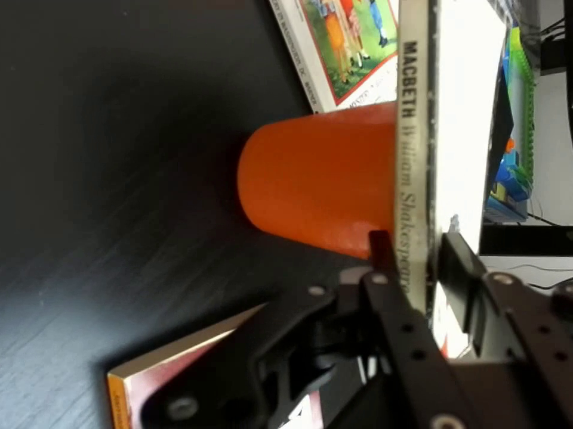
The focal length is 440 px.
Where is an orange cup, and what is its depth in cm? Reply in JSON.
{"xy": [316, 167], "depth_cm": 18.2}
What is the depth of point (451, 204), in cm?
15.6
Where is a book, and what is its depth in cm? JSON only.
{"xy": [339, 31], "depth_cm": 28.6}
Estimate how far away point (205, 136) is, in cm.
20.8
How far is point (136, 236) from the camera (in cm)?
17.9
